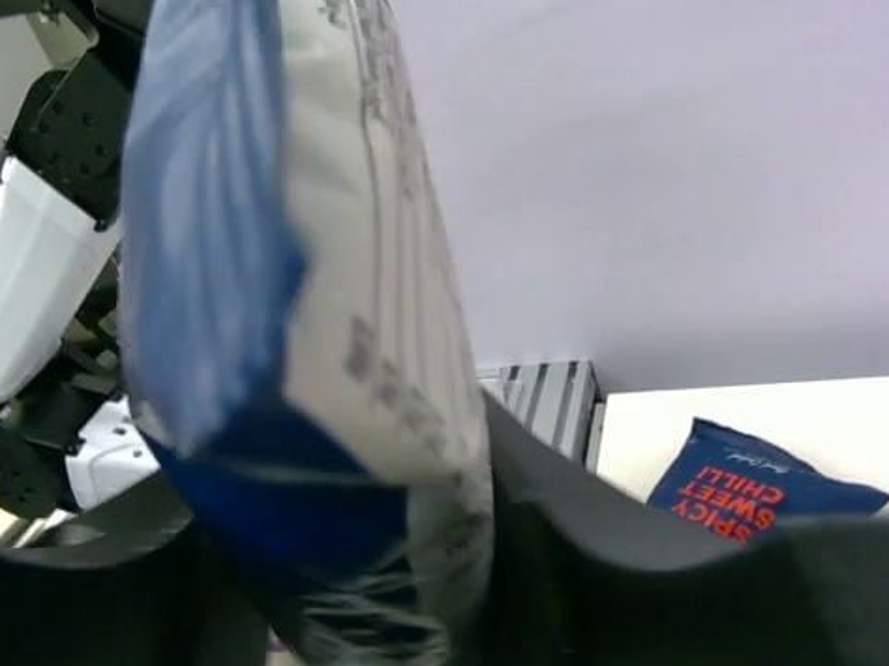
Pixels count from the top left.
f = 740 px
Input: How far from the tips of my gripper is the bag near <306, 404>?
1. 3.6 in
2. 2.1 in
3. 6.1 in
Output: 1
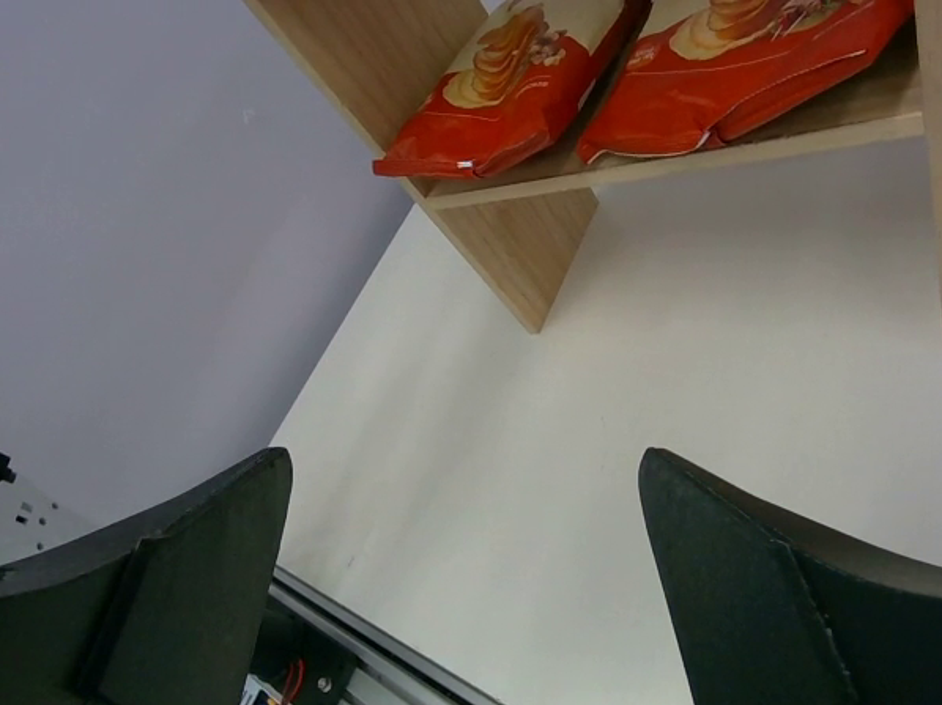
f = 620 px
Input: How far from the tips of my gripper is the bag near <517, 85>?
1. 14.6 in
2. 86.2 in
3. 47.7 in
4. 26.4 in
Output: 1
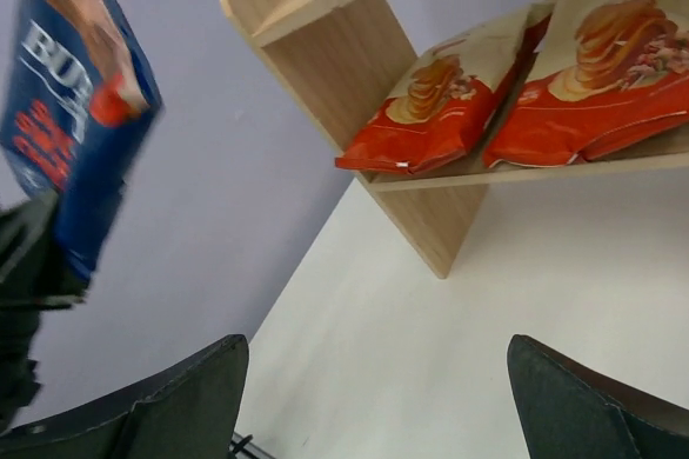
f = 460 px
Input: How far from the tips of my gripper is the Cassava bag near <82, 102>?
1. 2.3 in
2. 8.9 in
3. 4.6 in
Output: 2
